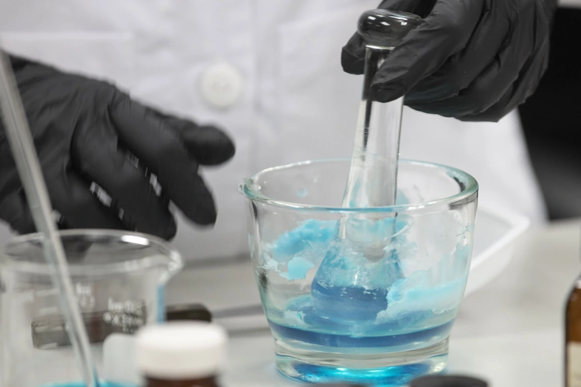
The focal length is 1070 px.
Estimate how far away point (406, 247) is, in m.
0.495
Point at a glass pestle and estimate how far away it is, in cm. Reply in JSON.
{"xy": [366, 188], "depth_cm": 51.5}
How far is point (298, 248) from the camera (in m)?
0.504
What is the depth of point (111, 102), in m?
0.594
